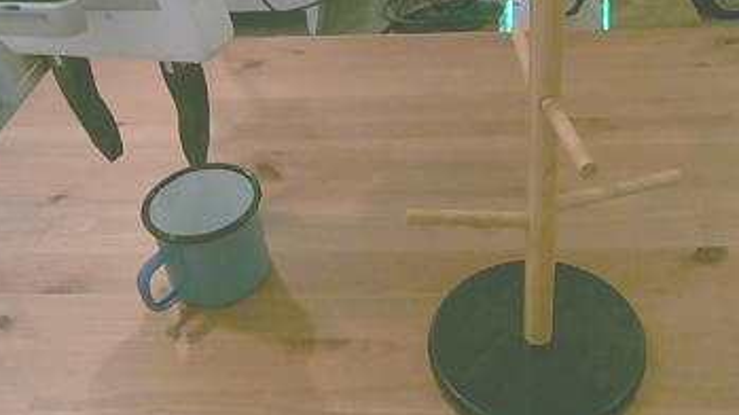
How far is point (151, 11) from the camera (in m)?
0.56
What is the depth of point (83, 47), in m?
0.60
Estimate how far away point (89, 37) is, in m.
0.59
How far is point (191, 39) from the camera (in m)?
0.55
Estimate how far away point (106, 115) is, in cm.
66.0
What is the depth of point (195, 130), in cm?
62.3
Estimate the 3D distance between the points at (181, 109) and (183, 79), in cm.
2.3
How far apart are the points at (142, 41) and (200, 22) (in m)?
0.05
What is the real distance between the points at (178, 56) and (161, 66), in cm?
2.8
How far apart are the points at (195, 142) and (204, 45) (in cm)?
10.5
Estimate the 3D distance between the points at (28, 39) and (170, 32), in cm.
13.9
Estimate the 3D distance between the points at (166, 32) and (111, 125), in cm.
14.9
